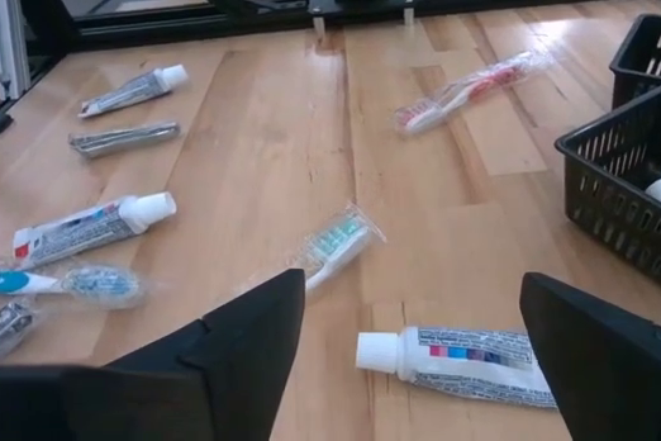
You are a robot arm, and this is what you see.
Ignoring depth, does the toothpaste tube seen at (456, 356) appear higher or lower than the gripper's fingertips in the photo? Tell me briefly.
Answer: The toothpaste tube seen at (456, 356) is lower in the photo.
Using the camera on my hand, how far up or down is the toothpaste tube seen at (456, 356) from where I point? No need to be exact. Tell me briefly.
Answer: Offset is 6 cm down.
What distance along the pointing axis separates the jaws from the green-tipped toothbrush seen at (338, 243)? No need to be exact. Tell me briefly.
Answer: 11 cm more.
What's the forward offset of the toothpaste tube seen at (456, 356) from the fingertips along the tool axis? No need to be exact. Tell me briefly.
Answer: 5 cm ahead.
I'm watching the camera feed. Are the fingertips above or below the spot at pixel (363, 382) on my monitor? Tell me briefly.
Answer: In the picture, the fingertips are above the spot at pixel (363, 382).
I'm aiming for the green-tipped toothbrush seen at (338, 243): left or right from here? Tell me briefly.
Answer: My answer: left.
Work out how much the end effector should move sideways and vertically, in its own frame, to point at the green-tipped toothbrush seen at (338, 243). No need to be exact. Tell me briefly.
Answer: Shift 3 cm left and 4 cm down.
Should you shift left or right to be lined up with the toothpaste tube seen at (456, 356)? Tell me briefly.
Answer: The toothpaste tube seen at (456, 356)? right.
